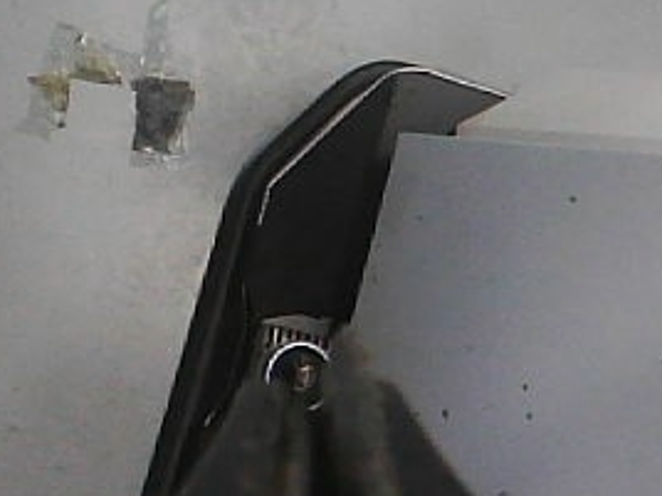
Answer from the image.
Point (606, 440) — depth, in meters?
About 0.59m
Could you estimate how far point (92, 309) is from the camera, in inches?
About 38in
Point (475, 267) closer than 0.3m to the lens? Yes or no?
No
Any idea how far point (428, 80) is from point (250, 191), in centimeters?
About 16cm
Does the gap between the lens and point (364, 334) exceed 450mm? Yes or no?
Yes
